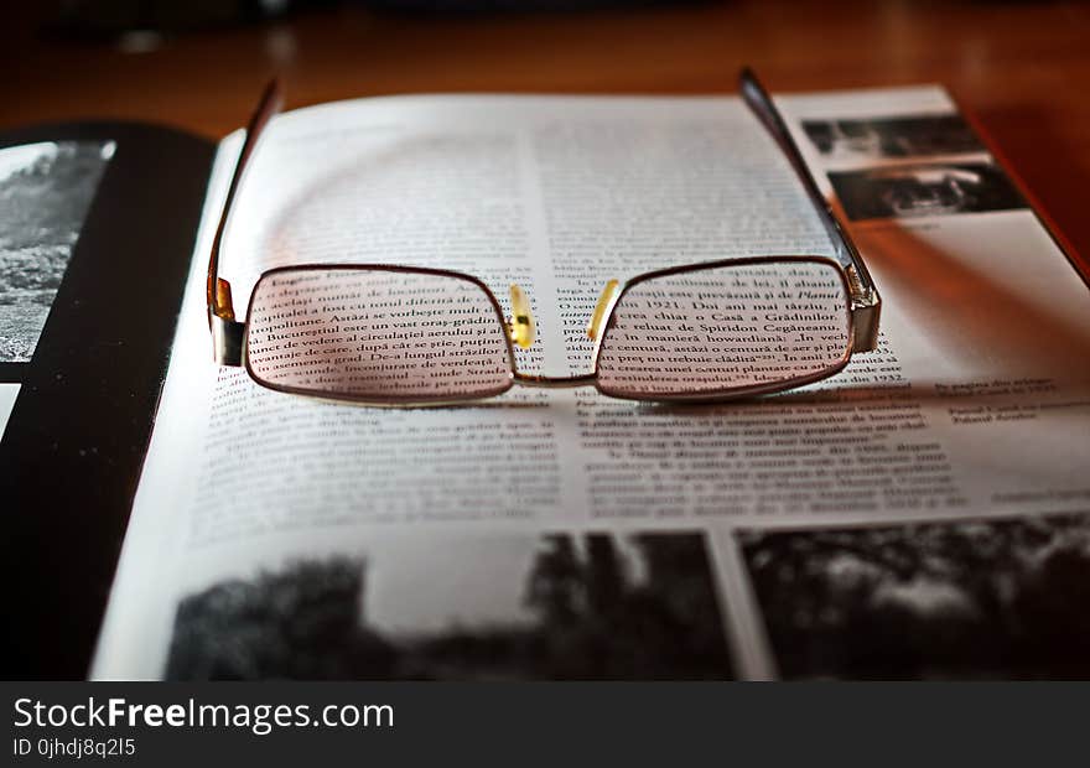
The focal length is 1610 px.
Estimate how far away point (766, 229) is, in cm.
37.6
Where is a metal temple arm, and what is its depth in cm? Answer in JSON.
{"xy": [217, 285], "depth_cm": 34.5}
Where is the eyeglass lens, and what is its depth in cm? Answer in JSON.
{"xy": [378, 335], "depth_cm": 33.2}
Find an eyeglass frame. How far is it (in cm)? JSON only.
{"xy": [603, 315], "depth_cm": 33.1}
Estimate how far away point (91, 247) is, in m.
0.36
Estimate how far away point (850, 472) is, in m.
0.30
